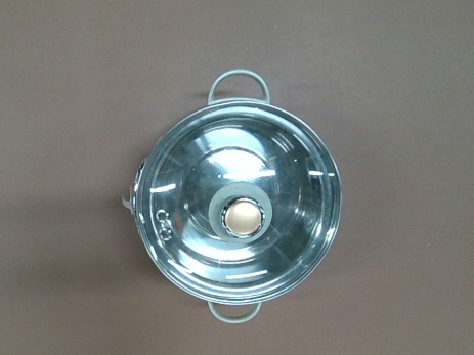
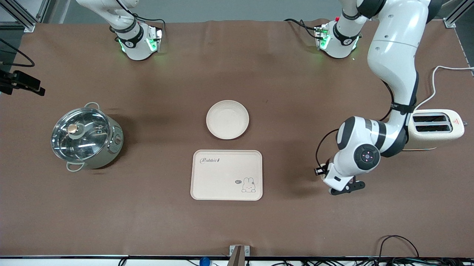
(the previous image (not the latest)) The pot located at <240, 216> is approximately 24 cm in width.
